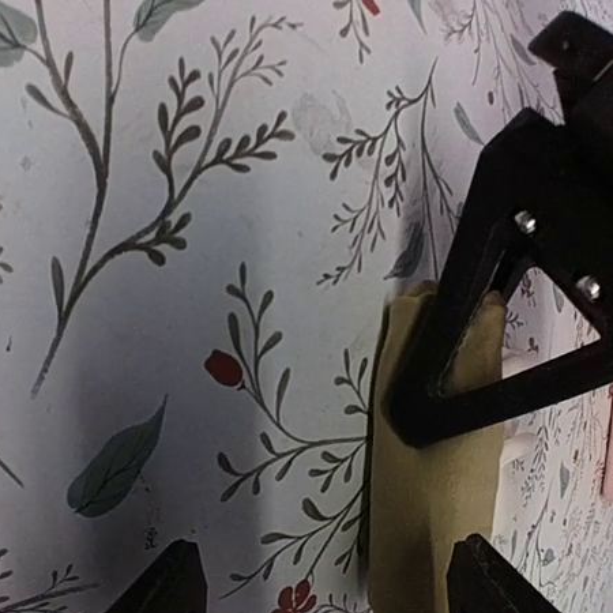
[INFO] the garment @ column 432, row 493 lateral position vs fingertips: Right 2.9 centimeters.
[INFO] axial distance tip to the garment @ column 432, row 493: 2.4 centimeters.
